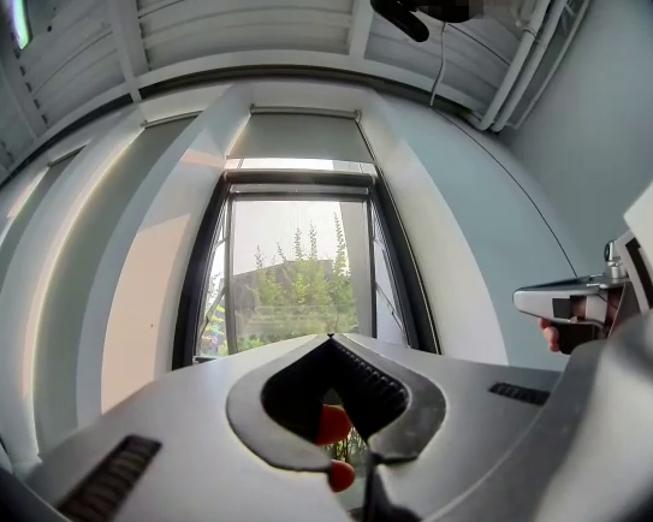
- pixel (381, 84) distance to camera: 102.8 cm.
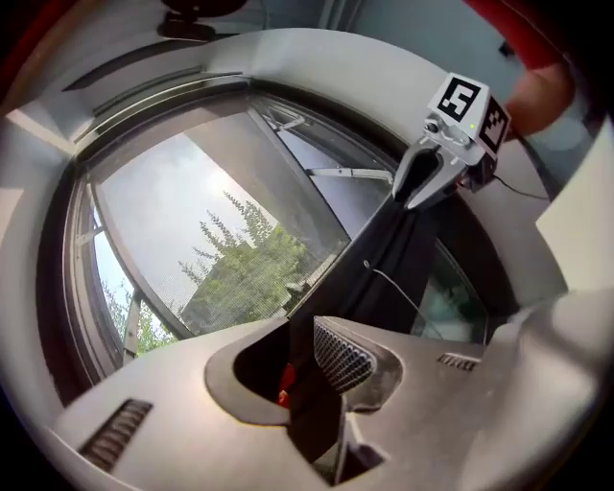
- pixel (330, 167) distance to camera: 47.8 cm.
